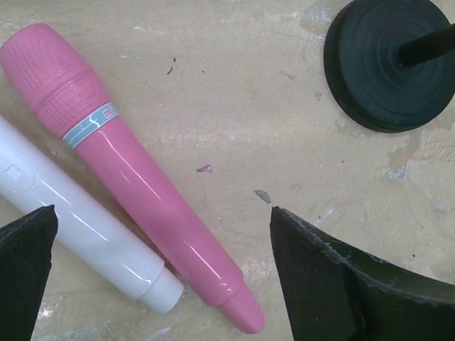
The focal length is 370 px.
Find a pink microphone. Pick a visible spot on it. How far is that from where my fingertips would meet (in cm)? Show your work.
Where the fingertips would meet: at (163, 215), depth ≈ 14.8 cm
Pink microphone: at (56, 80), depth ≈ 20.0 cm
Ahead = object depth - fingertip depth = 20.0 - 14.8 = 5.2 cm
Right of the fingertips ≈ -6.2 cm
Down from the fingertips ≈ -6.5 cm
Straight-line distance = sqrt(ahead^2 + right^2 + down^2) = sqrt(5.2^2 + (-6.2)^2 + (-6.5)^2) = 10.4 cm
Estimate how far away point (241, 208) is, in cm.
26.0
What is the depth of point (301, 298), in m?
0.111
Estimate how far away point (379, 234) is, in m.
0.278
